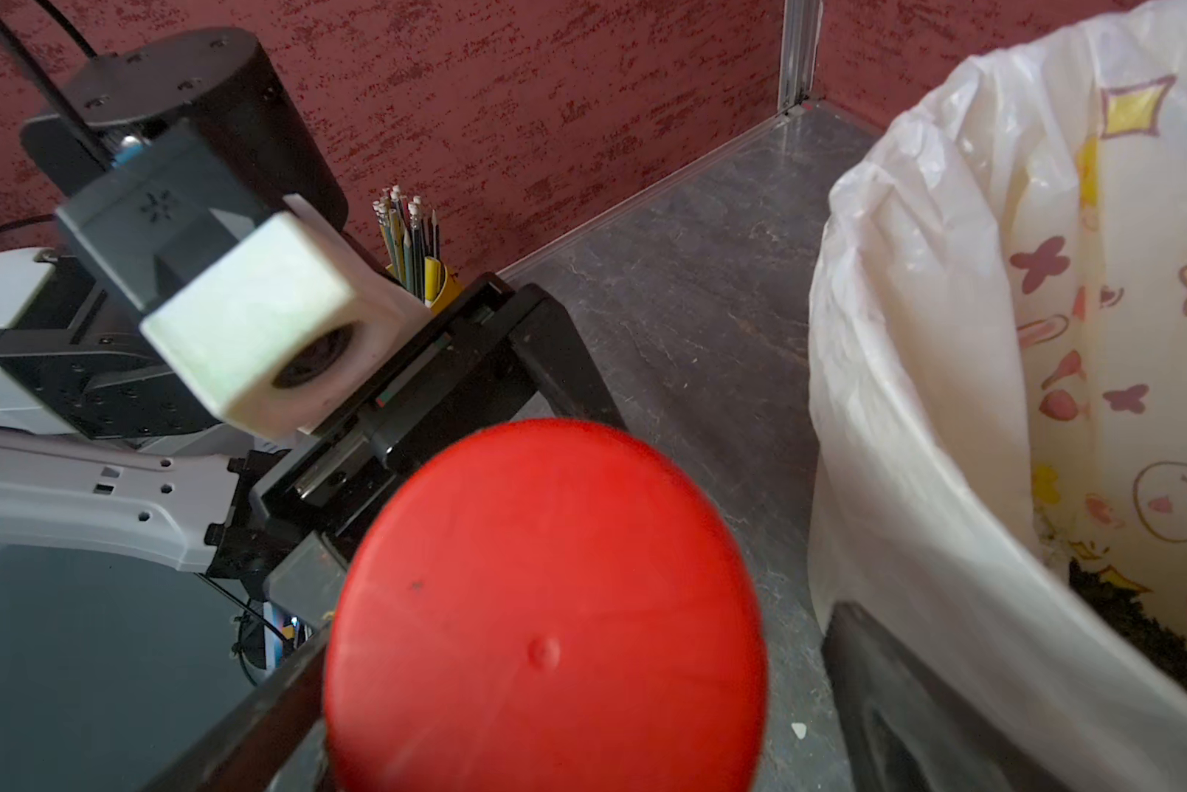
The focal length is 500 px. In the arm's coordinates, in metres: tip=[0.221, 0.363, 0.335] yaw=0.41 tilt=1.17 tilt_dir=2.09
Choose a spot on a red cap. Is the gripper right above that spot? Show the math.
Red cap: pixel (549, 663)
Going straight down, the gripper lands at: (595, 640)
Offset right in the image ≈ 0.001 m
Offset up in the image ≈ -0.009 m
Image right, in the arm's axes = (cos(yaw), sin(yaw)) = (cos(0.41), sin(0.41)) = (0.917, 0.399)
Image up, in the arm's axes = (-sin(yaw), cos(yaw)) = (-0.399, 0.917)
Move = offset right * image right + offset up * image up = 0.001 * (0.917, 0.399) + (-0.009) * (-0.399, 0.917) = (0.005, -0.008) m
Target = tip + move = (0.221, 0.363) + (0.005, -0.008) = (0.226, 0.355) m
Length of the move = sqrt(0.005^2 + (-0.008)^2) = 0.009 m
Lined up (within 0.02 m)? 0.009 < 0.02, so yes
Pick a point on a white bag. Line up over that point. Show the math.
White bag: pixel (1075, 211)
Going straight down, the gripper lands at: (595, 640)
Offset right in the image ≈ 0.188 m
Offset up in the image ≈ 0.155 m
Image right, in the arm's axes = (cos(yaw), sin(yaw)) = (cos(0.41), sin(0.41)) = (0.917, 0.399)
Image up, in the arm's axes = (-sin(yaw), cos(yaw)) = (-0.399, 0.917)
Move = offset right * image right + offset up * image up = 0.188 * (0.917, 0.399) + 0.155 * (-0.399, 0.917) = (0.111, 0.217) m
Target = tip + move = (0.221, 0.363) + (0.111, 0.217) = (0.332, 0.580) m
Length of the move = sqrt(0.111^2 + 0.217^2) = 0.244 m
Lined up already (within 0.02 m)? 0.244 >= 0.02, so no
